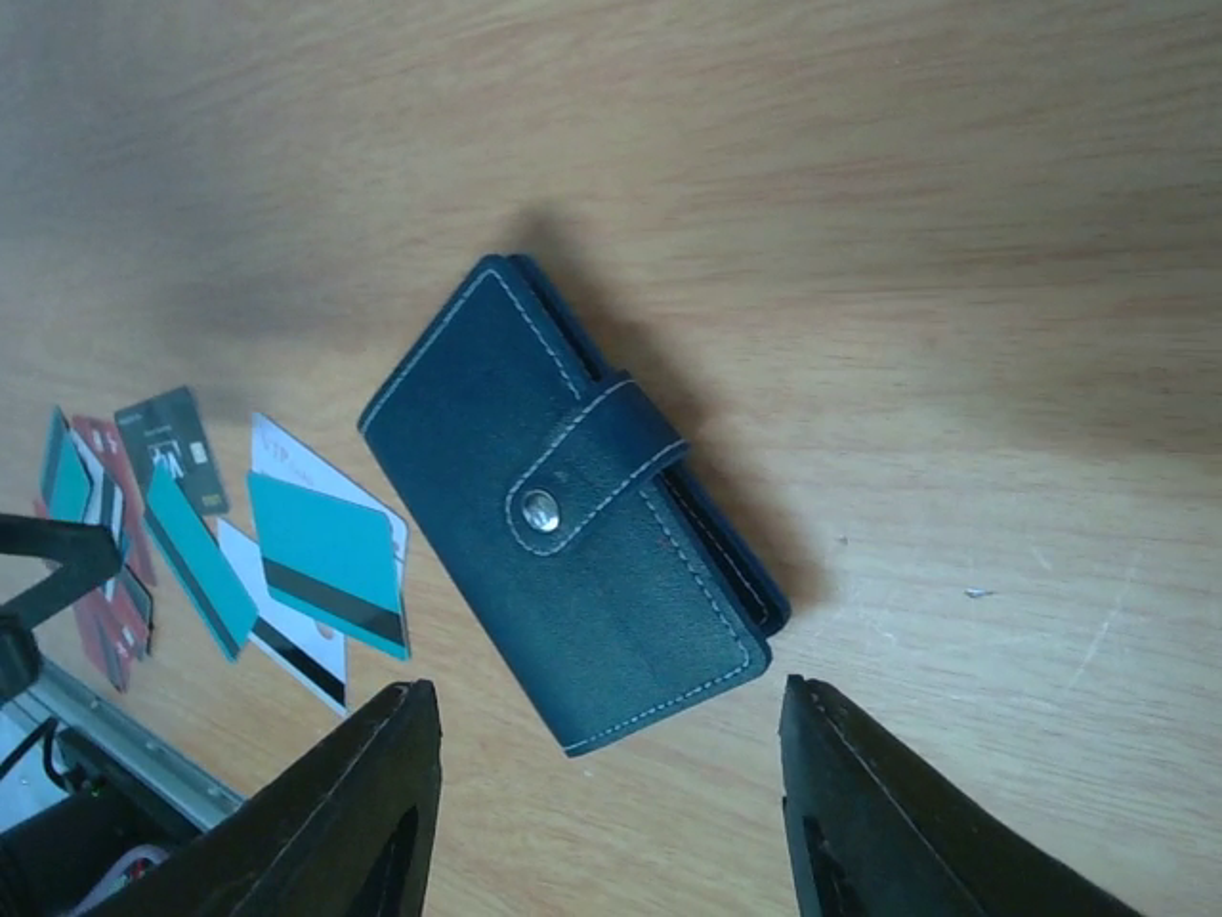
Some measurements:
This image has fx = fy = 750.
Query: Which side of centre would the red card at pixel x=100, y=434 appear on in a copy of this photo wrongly mirrored left-to-right once, left or right?
Result: right
Query: Should the camera swing right or left to carry the red card at pixel x=100, y=434 away from the centre of the view?
Result: right
